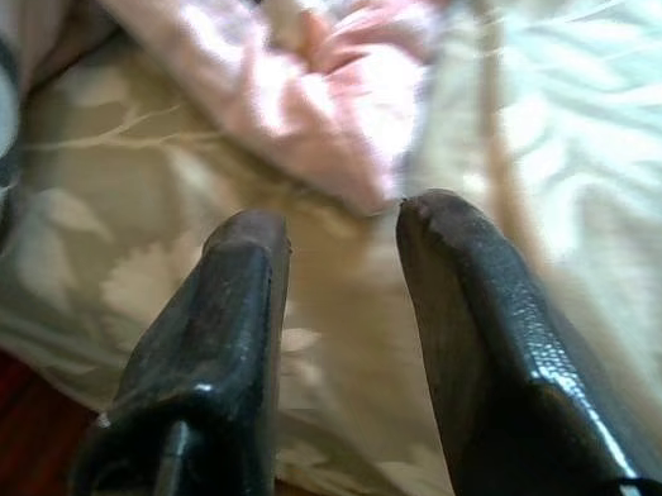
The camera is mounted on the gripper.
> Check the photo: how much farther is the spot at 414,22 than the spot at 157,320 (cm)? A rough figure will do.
about 14 cm
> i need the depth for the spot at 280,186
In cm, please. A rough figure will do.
about 20 cm
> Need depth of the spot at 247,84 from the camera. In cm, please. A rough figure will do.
about 20 cm
